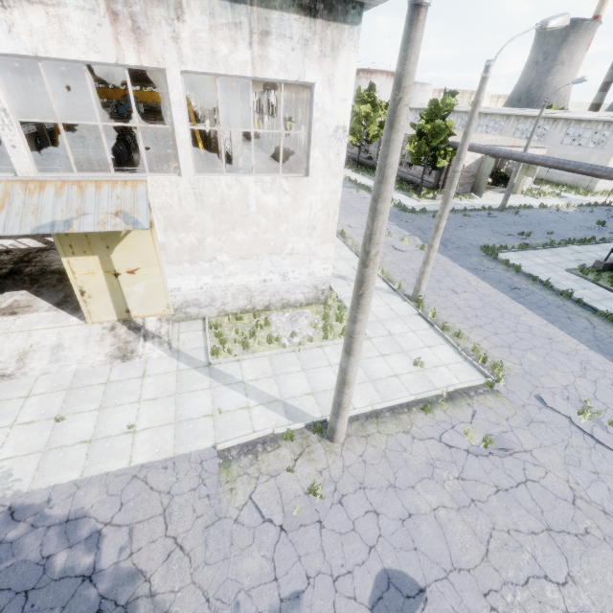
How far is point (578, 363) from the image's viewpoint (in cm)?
1155

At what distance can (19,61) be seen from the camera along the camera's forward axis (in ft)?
67.5

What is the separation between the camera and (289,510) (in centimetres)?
677

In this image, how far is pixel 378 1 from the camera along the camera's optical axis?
8242mm

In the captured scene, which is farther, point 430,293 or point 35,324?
point 430,293

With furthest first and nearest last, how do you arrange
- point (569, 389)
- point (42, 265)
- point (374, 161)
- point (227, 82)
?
point (374, 161) > point (42, 265) > point (227, 82) > point (569, 389)

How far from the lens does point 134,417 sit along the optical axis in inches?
333

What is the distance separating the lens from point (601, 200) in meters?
36.5

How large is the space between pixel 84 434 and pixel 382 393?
27.5 ft

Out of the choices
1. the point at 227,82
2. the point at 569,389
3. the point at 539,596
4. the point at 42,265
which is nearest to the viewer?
the point at 539,596

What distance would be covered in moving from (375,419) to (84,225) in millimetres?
9526

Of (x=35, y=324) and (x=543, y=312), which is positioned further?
(x=543, y=312)

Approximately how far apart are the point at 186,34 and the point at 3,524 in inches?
464

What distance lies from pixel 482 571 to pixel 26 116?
4071 centimetres

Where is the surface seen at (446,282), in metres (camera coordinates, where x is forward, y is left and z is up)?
(16.41, -7.51, 1.31)

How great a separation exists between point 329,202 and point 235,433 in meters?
8.32

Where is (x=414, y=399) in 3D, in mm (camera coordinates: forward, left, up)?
(9562, -3362, -2914)

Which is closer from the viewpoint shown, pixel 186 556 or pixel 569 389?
pixel 186 556

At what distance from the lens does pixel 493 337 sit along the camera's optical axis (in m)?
12.6

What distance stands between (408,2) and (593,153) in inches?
2075

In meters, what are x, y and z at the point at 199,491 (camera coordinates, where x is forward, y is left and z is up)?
(6.98, 2.43, -4.22)

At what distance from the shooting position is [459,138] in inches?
1328

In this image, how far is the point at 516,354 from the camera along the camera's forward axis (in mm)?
11734
